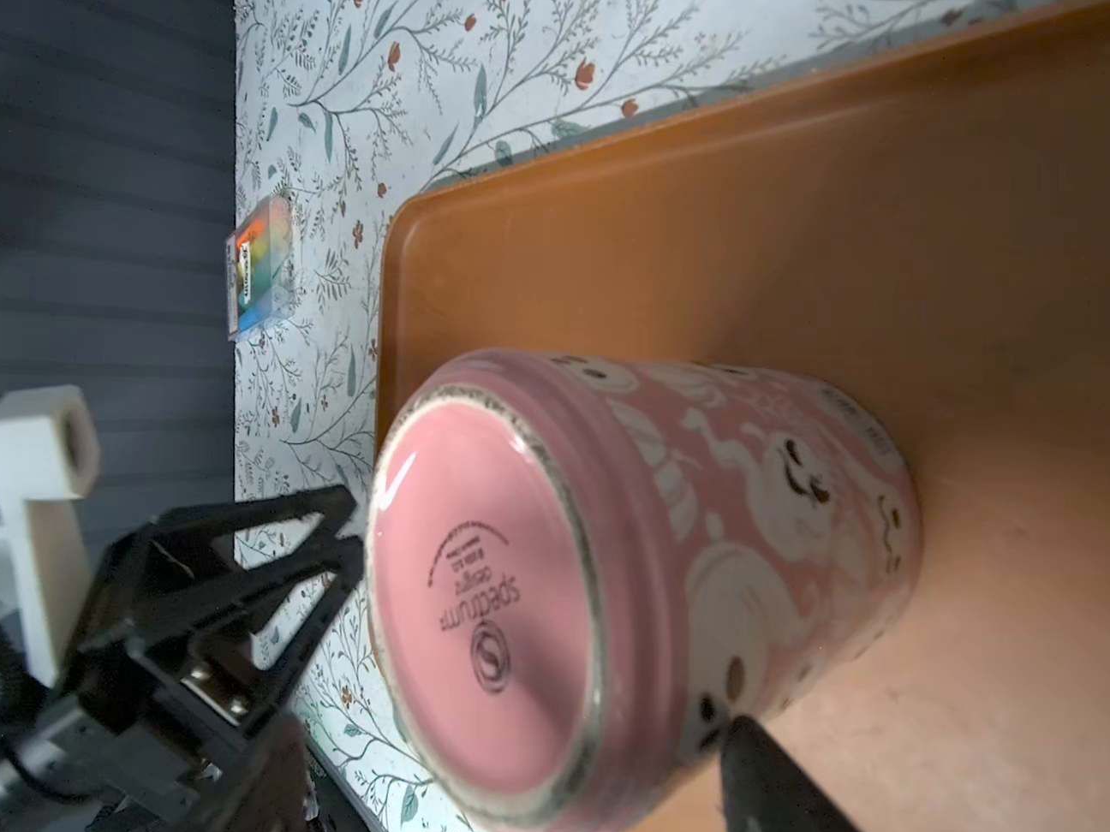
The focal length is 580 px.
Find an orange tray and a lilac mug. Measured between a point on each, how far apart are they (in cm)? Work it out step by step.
Orange tray: pixel (1036, 225), depth ≈ 13.2 cm
Lilac mug: pixel (642, 535), depth ≈ 8.0 cm
Gap in the image plane ≈ 11.7 cm
Depth gap = 13.2 - 8.0 = 5.2 cm
Straight-line distance = √(gap in the image plane² + depth gap²) = √(11.7² + 5.2²) = 12.8 cm
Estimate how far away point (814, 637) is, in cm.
10.8
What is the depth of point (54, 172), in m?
0.574
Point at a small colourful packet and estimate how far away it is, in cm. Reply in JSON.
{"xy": [260, 243], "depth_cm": 49.3}
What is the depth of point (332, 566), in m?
0.225
